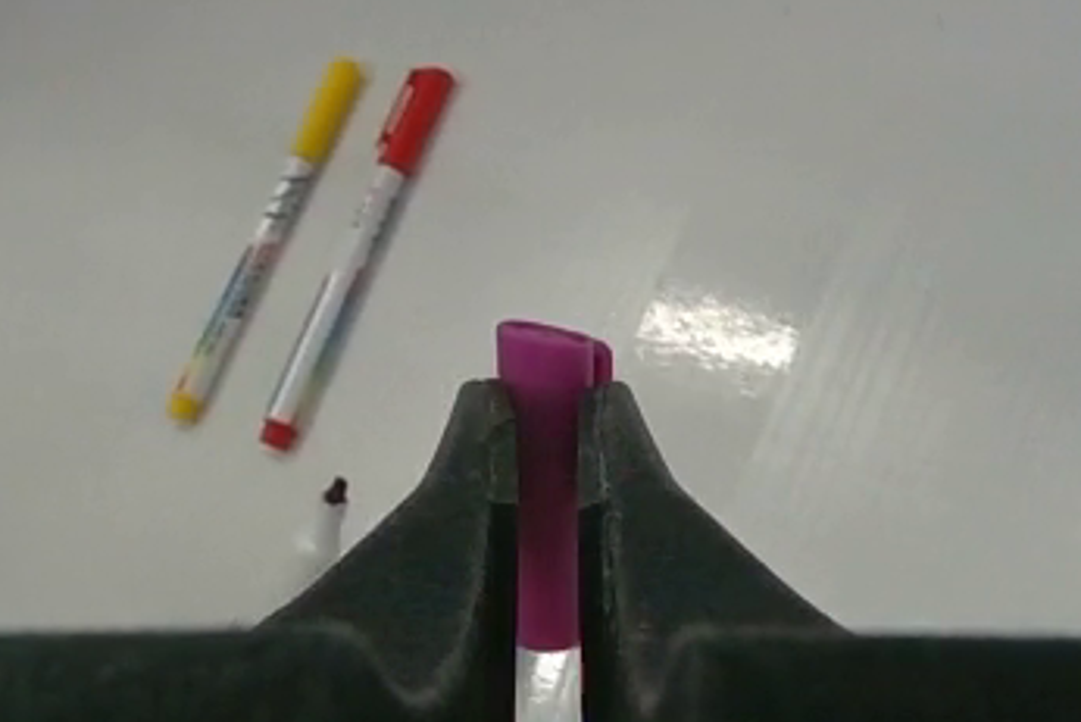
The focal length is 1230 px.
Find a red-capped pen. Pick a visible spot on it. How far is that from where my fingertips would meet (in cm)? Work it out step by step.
Where the fingertips would meet: at (551, 409), depth ≈ 15.0 cm
Red-capped pen: at (426, 92), depth ≈ 42.2 cm
Ahead = object depth − fingertip depth = 42.2 − 15.0 = 27.2 cm
Right of the fingertips ≈ -4.5 cm
Down from the fingertips ≈ -8.0 cm
Distance = √(ahead² + right² + down²) = √(27.2² + (-4.5)² + (-8.0)²) = 28.7 cm
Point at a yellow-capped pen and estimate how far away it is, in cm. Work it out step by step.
Position in the image: (342, 82)
Edges: (181, 419), (351, 64)
Span in the image = √((351 − 181)² + (419 − 64)²) = 394 px
True span ≈ 14.0 cm
Distance = focal length × true span ÷ span in the image = 1230 × 14.0 ÷ 394 = 43.7 cm
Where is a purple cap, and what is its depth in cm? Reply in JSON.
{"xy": [551, 364], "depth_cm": 14.5}
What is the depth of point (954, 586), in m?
0.285
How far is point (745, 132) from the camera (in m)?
0.369
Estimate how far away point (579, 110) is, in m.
0.401
